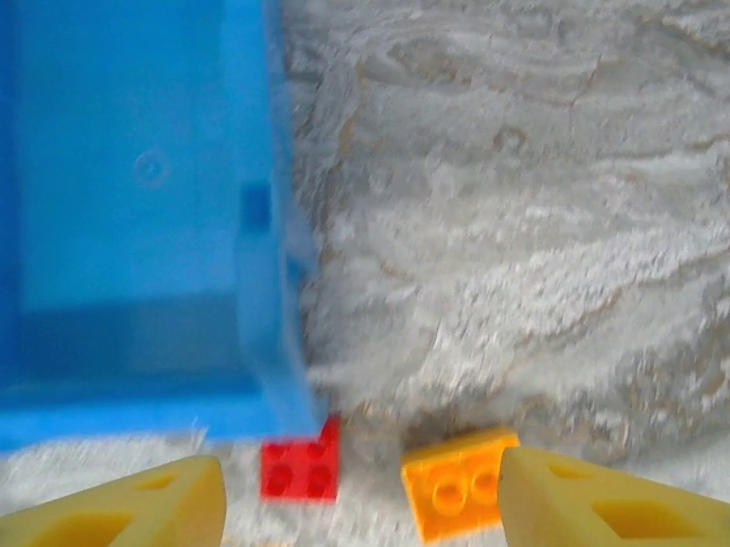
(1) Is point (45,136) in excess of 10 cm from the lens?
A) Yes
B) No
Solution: A) Yes
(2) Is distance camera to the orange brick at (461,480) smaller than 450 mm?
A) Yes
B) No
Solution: A) Yes
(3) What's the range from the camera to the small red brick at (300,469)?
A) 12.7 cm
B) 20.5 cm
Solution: B) 20.5 cm
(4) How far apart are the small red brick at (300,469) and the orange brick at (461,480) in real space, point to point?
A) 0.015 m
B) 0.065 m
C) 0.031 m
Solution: B) 0.065 m
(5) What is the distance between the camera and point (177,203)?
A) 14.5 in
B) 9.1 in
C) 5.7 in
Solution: B) 9.1 in
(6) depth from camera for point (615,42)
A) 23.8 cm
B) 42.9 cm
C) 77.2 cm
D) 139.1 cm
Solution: A) 23.8 cm
